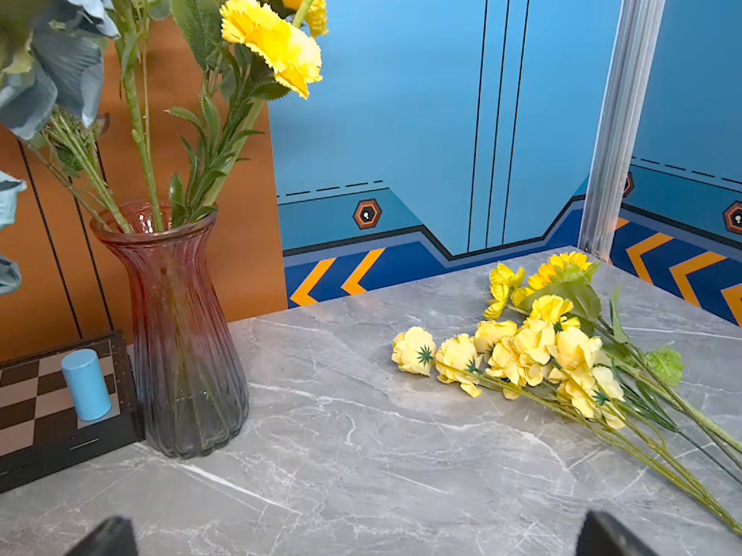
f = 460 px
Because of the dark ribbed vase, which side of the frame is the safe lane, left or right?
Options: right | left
right
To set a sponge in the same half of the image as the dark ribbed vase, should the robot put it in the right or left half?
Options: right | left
left
